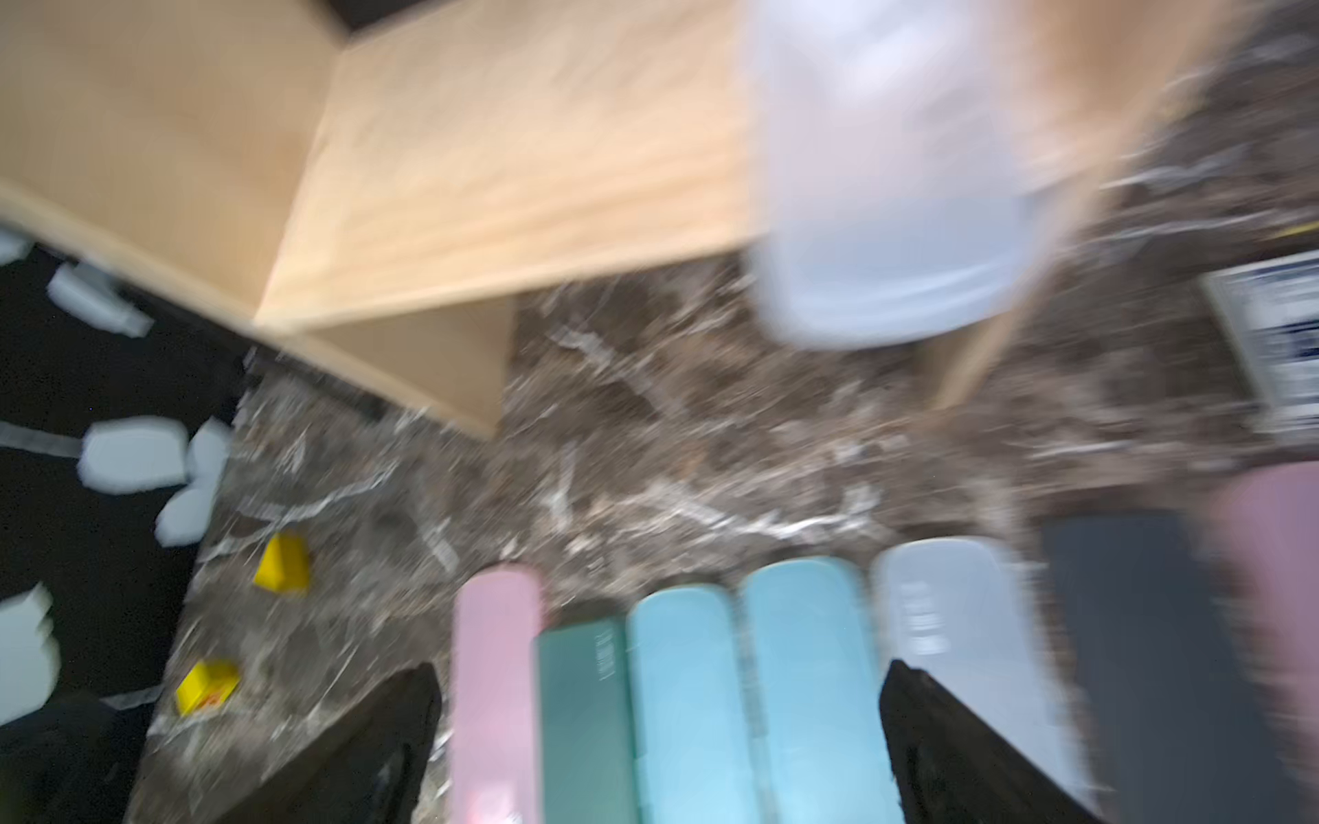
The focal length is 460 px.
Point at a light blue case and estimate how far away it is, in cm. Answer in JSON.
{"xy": [693, 733], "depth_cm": 30.8}
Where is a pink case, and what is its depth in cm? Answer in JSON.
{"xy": [497, 610], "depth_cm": 39.6}
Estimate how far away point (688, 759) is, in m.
0.304
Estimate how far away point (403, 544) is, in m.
0.449
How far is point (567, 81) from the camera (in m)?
0.229
